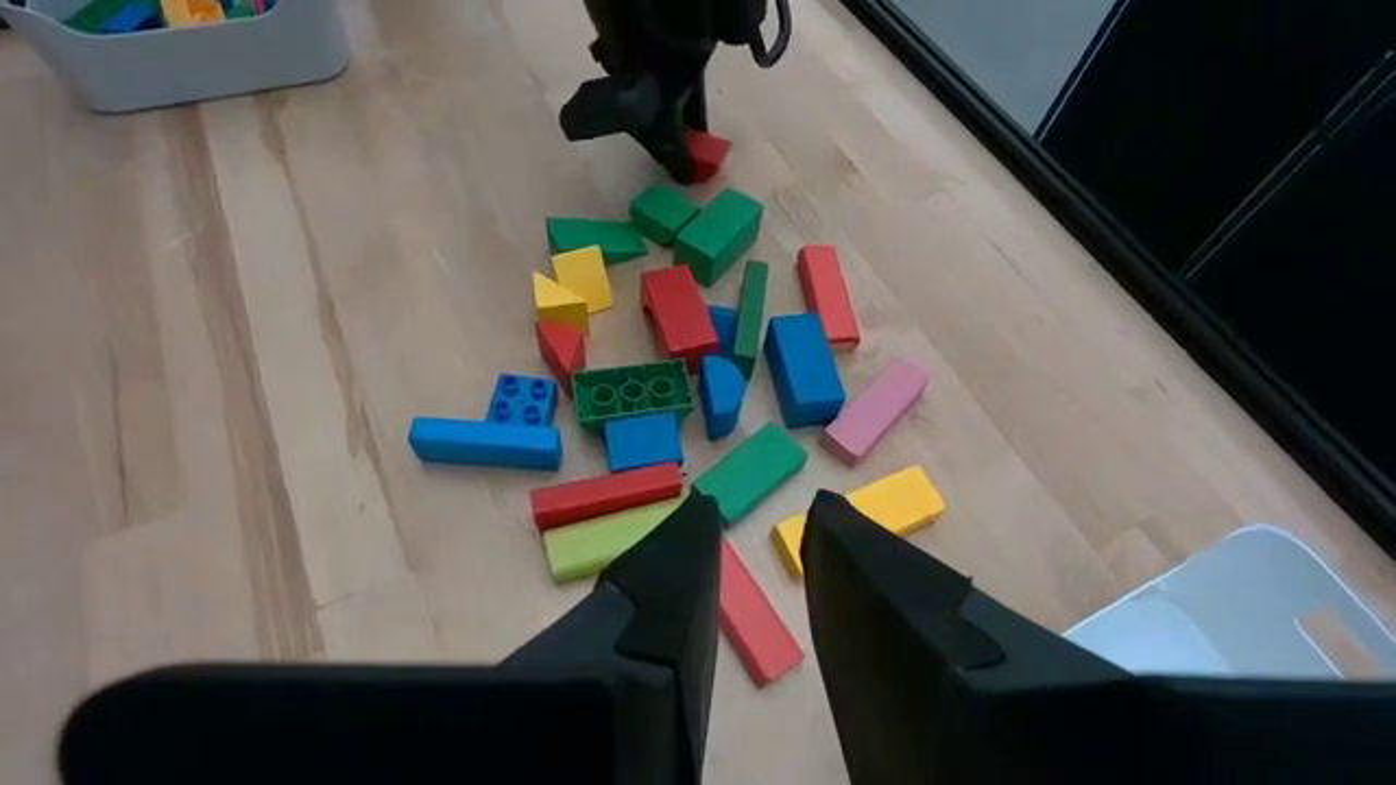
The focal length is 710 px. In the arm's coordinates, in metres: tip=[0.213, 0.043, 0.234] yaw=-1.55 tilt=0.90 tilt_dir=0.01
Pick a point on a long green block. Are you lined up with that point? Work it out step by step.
Long green block: pixel (590, 544)
Going straight down, the gripper lands at: (716, 714)
Gap right in the picture ≈ -0.062 m
Gap up in the picture ≈ 0.075 m
Picture right, in the arm's axes = (cos(yaw), sin(yaw)) = (cos(-1.55), sin(-1.55)) = (0.021, -1.000)
Picture up, in the arm's axes = (-sin(yaw), cos(yaw)) = (1.000, 0.021)
Move = gap right × picture right + gap up × picture up = -0.062 × (0.021, -1.000) + 0.075 × (1.000, 0.021) = (0.074, 0.064) m
New position = tip + move = (0.213, 0.043) + (0.074, 0.064) = (0.287, 0.107) m
Distance to move = √(0.074² + 0.064²) = 0.098 m
Lined up (within 0.02 m)? 0.098 ≥ 0.02, so no
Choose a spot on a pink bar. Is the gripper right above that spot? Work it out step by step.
Pink bar: pixel (869, 415)
Going straight down, the gripper lands at: (716, 714)
Gap right in the picture ≈ 0.087 m
Gap up in the picture ≈ 0.157 m
Picture right, in the arm's axes = (cos(yaw), sin(yaw)) = (cos(-1.55), sin(-1.55)) = (0.021, -1.000)
Picture up, in the arm's axes = (-sin(yaw), cos(yaw)) = (1.000, 0.021)
Move = gap right × picture right + gap up × picture up = 0.087 × (0.021, -1.000) + 0.157 × (1.000, 0.021) = (0.159, -0.084) m
New position = tip + move = (0.213, 0.043) + (0.159, -0.084) = (0.372, -0.041) m
Distance to move = √(0.159² + (-0.084)²) = 0.180 m
Lined up (within 0.02 m)? 0.180 ≥ 0.02, so no
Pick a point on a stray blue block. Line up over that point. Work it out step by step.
Stray blue block: pixel (801, 363)
Going straight down, the gripper lands at: (716, 714)
Gap right in the picture ≈ 0.048 m
Gap up in the picture ≈ 0.181 m
Picture right, in the arm's axes = (cos(yaw), sin(yaw)) = (cos(-1.55), sin(-1.55)) = (0.021, -1.000)
Picture up, in the arm's axes = (-sin(yaw), cos(yaw)) = (1.000, 0.021)
Move = gap right × picture right + gap up × picture up = 0.048 × (0.021, -1.000) + 0.181 × (1.000, 0.021) = (0.182, -0.044) m
New position = tip + move = (0.213, 0.043) + (0.182, -0.044) = (0.395, -0.001) m
Distance to move = √(0.182² + (-0.044)²) = 0.187 m
Lined up before the move (within 0.02 m)? 0.187 ≥ 0.02, so no
